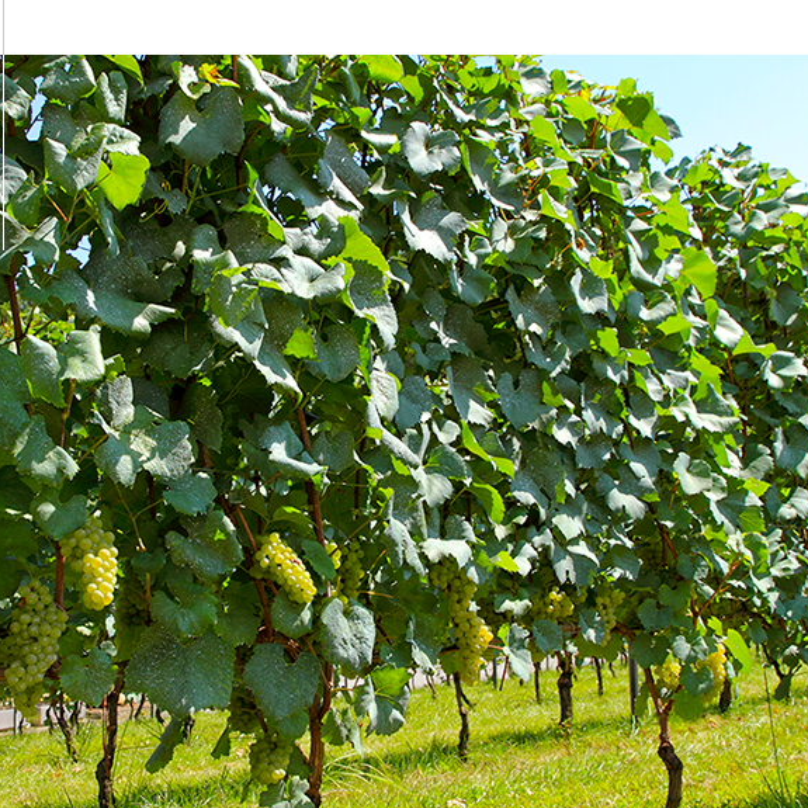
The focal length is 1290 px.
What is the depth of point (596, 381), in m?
2.714
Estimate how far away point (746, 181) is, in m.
3.402
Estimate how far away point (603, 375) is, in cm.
266.8
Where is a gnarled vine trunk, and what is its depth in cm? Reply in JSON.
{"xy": [672, 776], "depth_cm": 319.7}
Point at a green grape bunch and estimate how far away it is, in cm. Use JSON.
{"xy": [33, 645], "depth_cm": 200.7}
